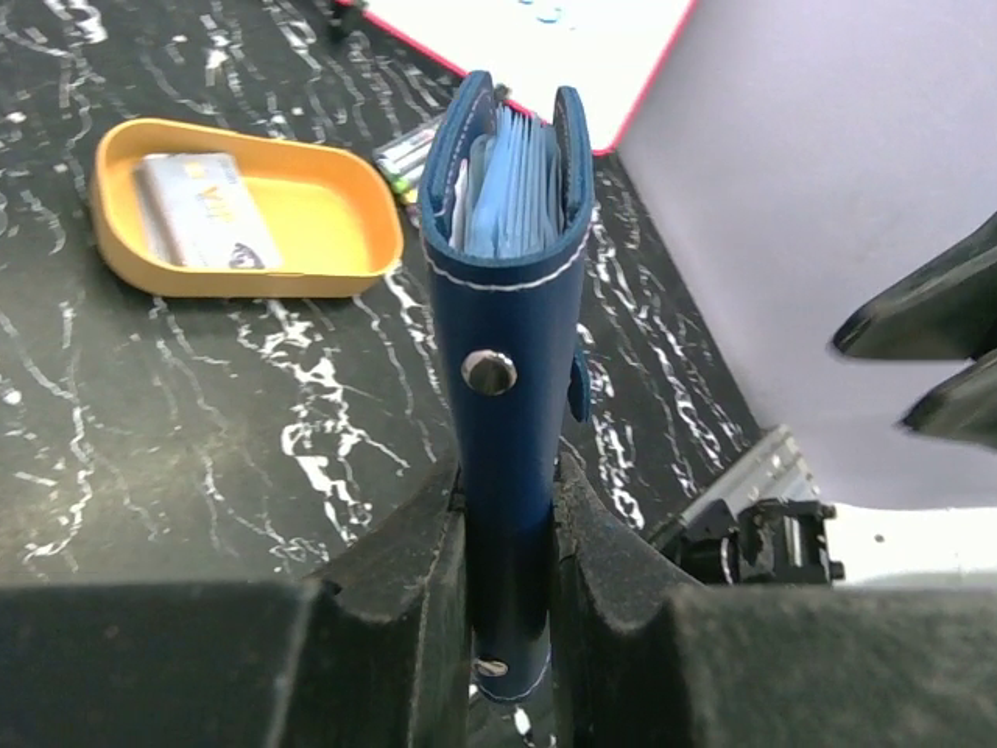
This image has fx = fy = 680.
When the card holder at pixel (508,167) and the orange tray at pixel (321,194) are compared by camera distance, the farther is the orange tray.
